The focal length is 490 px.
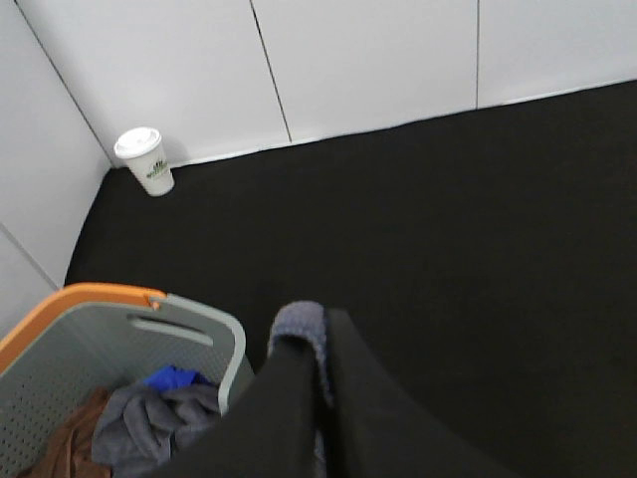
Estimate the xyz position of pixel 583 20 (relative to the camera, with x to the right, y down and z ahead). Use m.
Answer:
(0.497, -0.366, 0.922)

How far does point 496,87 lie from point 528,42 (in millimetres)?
97

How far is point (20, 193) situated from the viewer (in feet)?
2.494

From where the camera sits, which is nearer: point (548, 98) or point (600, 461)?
point (600, 461)

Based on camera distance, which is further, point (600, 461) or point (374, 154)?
point (374, 154)

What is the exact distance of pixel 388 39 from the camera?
3.086 feet

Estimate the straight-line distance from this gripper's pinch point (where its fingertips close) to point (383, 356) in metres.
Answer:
0.532

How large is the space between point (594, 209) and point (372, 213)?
332 mm

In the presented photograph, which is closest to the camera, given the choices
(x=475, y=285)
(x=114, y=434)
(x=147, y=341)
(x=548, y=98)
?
(x=114, y=434)

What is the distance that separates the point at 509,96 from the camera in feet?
3.325

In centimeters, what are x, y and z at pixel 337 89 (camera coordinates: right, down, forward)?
(4.3, -26.1, 100.0)

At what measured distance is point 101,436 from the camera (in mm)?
544

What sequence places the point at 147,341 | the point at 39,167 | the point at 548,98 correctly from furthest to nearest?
the point at 548,98
the point at 39,167
the point at 147,341

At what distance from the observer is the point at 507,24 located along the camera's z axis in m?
0.926

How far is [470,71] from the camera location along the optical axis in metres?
0.980

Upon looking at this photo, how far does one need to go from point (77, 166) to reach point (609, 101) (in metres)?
1.025

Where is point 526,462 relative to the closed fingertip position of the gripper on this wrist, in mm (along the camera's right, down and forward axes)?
(213, 217, 383)

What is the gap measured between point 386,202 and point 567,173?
11.63 inches

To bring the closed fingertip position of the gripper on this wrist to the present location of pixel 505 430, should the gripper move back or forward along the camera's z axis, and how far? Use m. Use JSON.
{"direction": "forward", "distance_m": 0.410}

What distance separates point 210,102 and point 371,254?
496 millimetres

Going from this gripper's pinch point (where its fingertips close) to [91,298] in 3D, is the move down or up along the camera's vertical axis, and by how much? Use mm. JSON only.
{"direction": "down", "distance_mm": 59}

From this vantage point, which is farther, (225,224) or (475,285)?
(225,224)

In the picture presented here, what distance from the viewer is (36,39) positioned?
0.931m

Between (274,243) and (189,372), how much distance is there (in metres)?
0.279

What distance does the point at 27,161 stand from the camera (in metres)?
0.803

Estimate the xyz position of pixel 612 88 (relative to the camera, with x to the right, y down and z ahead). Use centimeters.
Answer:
(57.7, -25.2, 96.7)

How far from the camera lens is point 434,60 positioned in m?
0.965
